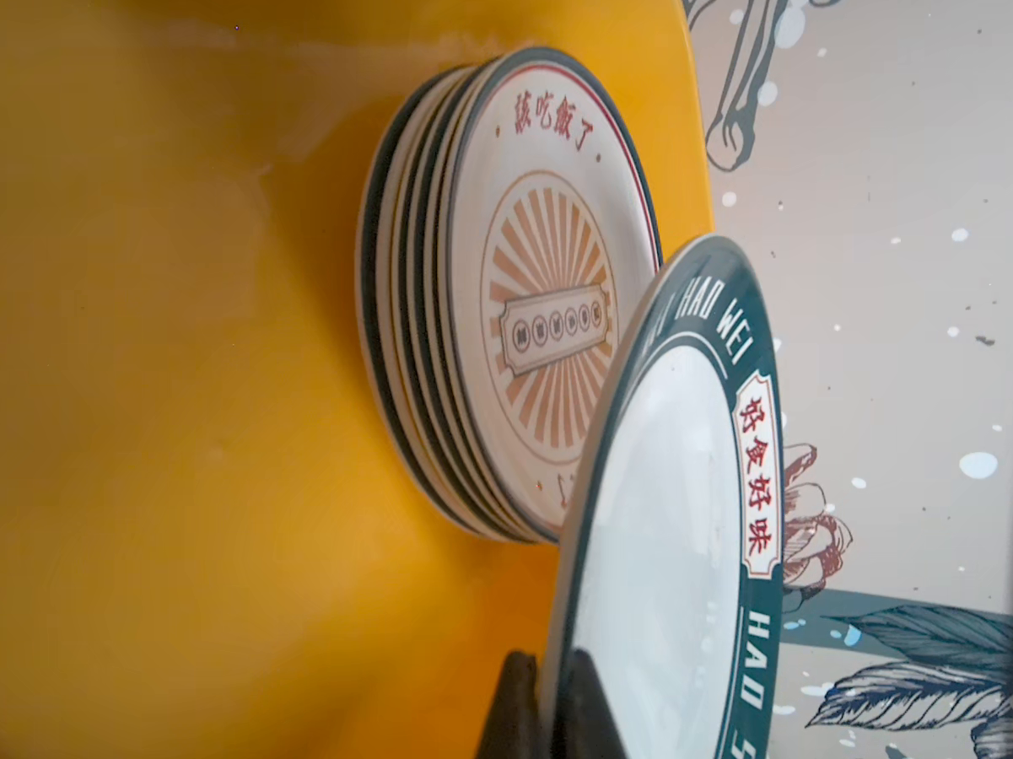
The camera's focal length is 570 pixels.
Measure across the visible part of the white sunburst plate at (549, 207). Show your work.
True span ~ 16.6 cm
Edges: (537, 536), (560, 52)
Span in the image = sqrt((560 - 537)**2 + (536 - 52)**2) = 485 px
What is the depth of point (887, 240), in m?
0.37
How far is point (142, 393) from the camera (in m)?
0.14
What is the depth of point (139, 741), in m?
0.14
